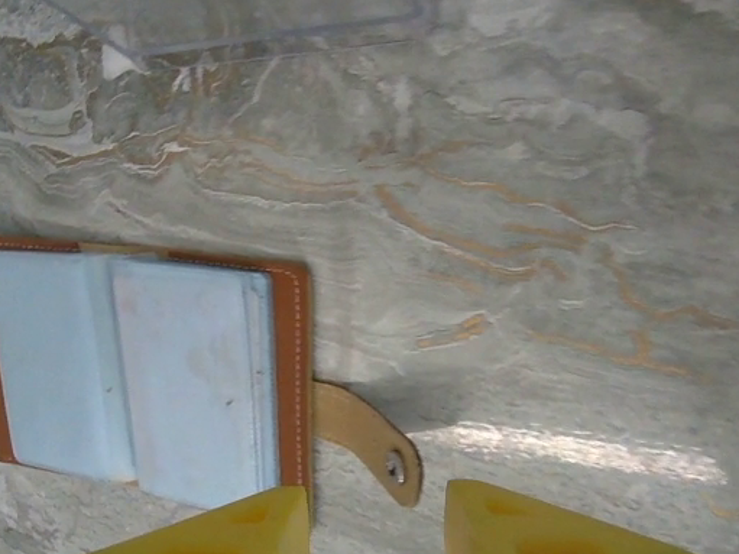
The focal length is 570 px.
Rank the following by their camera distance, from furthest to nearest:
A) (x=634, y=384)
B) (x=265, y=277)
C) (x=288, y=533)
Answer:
(x=265, y=277) > (x=634, y=384) > (x=288, y=533)

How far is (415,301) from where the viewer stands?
0.17 m

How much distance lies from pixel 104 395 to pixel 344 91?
150 millimetres

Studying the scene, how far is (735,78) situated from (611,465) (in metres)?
0.11

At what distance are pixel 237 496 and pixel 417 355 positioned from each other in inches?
3.54

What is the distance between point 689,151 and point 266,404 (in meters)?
0.15

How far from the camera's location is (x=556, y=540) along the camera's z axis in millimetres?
70

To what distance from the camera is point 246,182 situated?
19.0 centimetres

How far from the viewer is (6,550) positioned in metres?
0.30

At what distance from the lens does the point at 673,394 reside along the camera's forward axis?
15.2cm

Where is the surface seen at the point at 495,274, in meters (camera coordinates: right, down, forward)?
(0.036, -0.001, 0.164)

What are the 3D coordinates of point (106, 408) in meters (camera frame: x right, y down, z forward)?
(-0.105, 0.052, 0.222)

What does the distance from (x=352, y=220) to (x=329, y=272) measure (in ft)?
0.06

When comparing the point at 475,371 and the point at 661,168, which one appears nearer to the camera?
the point at 661,168

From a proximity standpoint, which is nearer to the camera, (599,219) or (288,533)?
(288,533)

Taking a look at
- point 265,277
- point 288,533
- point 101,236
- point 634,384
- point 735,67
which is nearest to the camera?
point 288,533

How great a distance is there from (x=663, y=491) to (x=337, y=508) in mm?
109

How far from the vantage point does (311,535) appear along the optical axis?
0.694 feet

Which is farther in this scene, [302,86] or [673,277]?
[302,86]

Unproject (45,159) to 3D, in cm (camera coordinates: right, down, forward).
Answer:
(-12.8, -4.6, 22.3)

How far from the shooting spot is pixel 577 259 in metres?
0.15

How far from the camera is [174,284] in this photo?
0.643 ft

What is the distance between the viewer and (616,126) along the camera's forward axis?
14.4 cm
